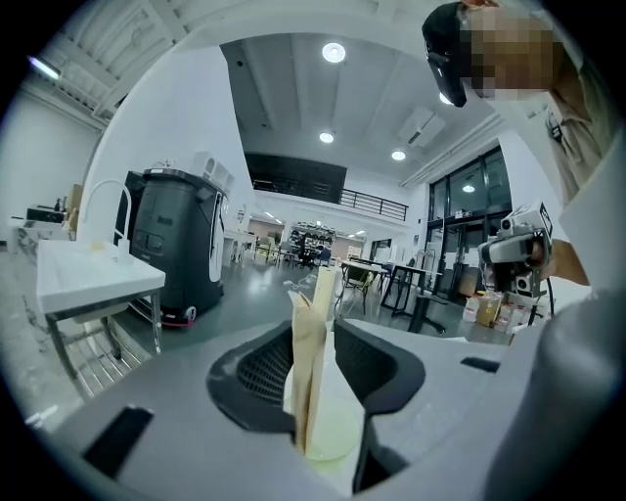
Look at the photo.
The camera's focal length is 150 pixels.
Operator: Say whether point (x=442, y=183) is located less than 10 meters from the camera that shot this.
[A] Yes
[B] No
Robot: A
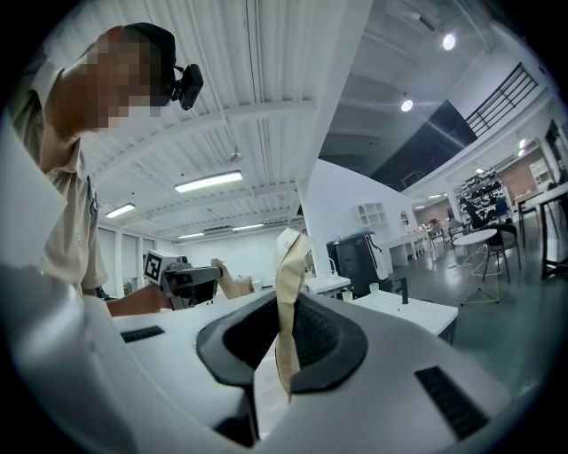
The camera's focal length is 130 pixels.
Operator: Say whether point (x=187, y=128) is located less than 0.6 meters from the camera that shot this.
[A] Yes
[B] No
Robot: B
